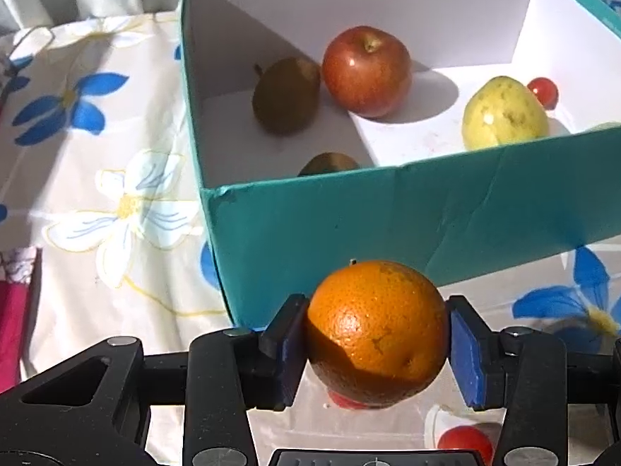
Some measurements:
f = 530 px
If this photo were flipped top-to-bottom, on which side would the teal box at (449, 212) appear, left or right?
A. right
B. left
A

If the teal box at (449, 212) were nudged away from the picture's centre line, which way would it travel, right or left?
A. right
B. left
A

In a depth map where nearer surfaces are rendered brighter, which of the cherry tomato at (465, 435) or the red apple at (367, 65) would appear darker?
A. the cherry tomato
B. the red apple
B

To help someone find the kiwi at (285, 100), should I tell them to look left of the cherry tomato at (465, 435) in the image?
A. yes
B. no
A

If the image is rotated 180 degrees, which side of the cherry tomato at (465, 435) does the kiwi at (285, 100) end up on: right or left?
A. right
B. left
A

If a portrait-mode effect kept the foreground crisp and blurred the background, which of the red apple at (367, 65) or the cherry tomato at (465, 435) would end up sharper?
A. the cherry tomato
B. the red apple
A

